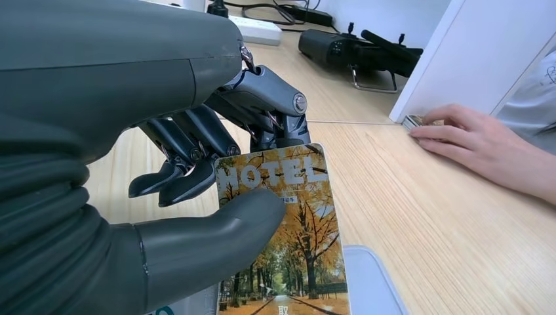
how far away is the spot at (502, 140) from the spot at (498, 147)
(Unit: centimeters) Round it. -> 1 cm
Compute the depth of the spot at (498, 147) in camera coordinates. (Unit: centimeters) Round it. -> 34 cm
So how far away from us is the spot at (502, 140) in this picture? (Unit: centimeters) Round it. -> 34 cm
